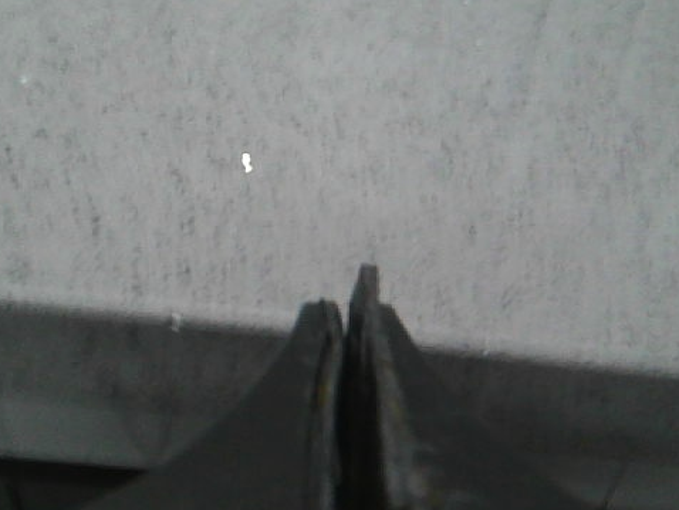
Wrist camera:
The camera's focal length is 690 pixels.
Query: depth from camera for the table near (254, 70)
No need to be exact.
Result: 0.29 meters
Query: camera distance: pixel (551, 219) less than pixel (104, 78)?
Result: Yes
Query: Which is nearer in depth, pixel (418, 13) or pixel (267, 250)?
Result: Pixel (267, 250)
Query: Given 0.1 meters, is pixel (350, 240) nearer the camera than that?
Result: No
